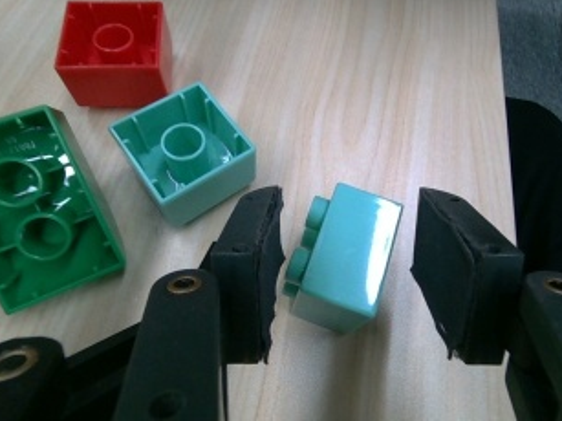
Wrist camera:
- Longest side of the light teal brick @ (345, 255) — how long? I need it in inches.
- 1.6 inches
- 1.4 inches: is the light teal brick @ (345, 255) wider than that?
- no
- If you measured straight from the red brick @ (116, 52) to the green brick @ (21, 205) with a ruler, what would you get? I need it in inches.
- 2.3 inches
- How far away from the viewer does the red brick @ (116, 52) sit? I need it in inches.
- 5.1 inches
